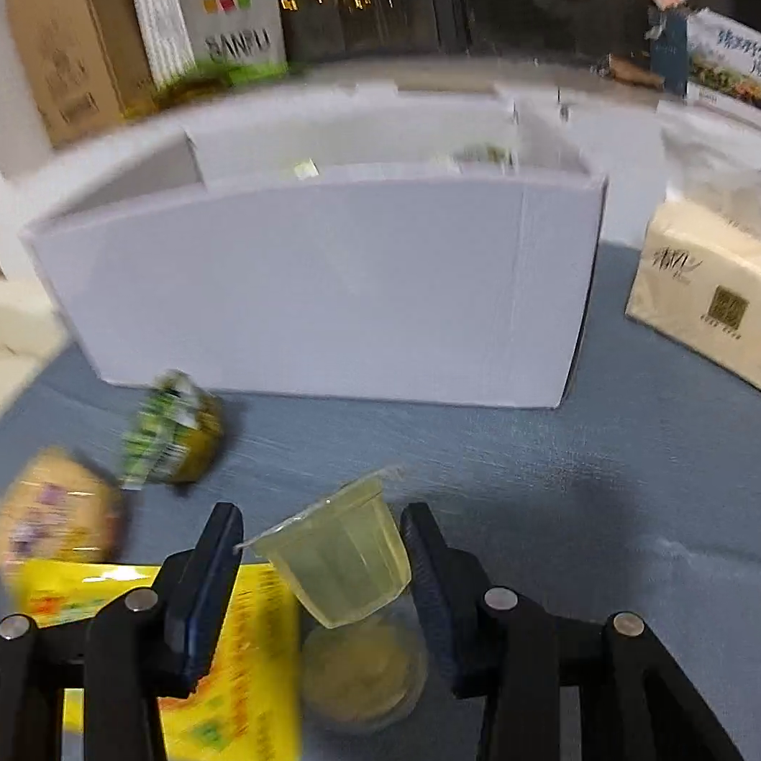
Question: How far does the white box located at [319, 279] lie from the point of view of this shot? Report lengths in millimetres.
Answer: 180 millimetres

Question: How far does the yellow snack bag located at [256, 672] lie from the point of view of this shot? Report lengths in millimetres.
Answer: 135 millimetres

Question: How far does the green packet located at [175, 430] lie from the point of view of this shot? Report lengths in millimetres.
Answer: 197 millimetres

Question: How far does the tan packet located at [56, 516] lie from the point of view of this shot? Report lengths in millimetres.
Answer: 184 millimetres

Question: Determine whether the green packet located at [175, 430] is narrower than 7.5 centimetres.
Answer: yep

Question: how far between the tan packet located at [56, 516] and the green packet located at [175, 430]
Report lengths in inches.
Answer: 3.0 inches

